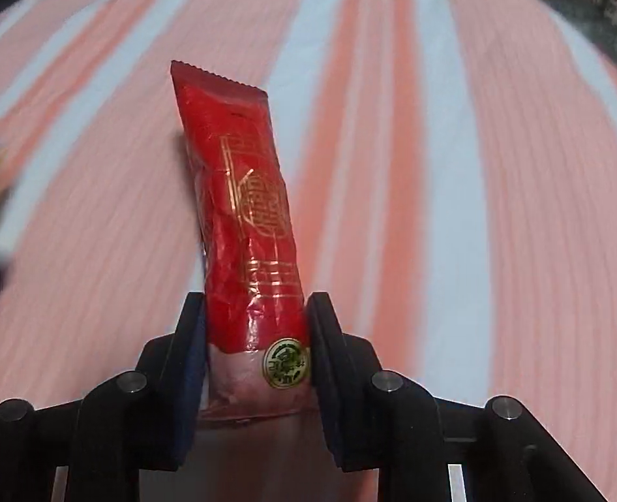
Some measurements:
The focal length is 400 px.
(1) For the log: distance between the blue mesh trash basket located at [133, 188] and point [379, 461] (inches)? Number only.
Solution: blue mesh trash basket not visible
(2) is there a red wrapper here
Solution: yes
